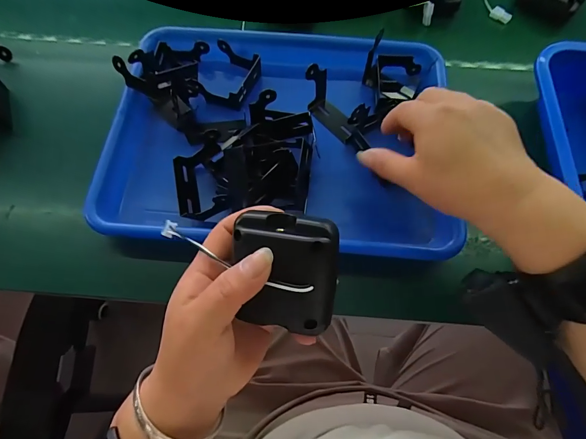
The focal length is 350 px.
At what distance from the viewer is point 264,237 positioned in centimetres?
20.0

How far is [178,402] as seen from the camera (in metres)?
0.198

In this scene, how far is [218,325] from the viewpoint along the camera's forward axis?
0.616 ft

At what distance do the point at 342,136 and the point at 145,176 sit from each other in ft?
0.662

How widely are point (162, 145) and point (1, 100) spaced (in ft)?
0.555

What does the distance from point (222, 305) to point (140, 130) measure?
9.53 inches

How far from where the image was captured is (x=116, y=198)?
32.1cm

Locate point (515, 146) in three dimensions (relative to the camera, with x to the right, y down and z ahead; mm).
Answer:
(147, -48, 230)

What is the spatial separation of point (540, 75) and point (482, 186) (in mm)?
232

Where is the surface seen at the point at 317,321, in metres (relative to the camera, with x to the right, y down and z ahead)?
(0.014, 0.060, 0.204)

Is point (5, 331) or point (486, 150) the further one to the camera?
point (5, 331)

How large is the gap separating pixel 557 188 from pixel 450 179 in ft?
0.190

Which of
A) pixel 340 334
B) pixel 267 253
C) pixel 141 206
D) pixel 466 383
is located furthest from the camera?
pixel 340 334

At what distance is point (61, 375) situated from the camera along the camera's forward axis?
0.503 m

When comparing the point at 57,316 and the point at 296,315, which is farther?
the point at 57,316

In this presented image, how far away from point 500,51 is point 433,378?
1.508ft

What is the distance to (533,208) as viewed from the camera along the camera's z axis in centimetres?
20.0

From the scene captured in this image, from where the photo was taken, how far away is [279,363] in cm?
46.1

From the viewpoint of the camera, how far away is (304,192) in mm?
311

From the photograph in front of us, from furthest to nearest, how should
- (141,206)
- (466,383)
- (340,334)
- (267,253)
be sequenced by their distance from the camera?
1. (340,334)
2. (466,383)
3. (141,206)
4. (267,253)

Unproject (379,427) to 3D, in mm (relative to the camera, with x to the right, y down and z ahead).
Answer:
(77, 186, 311)

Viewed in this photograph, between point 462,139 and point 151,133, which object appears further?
point 151,133

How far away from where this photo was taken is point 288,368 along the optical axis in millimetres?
459
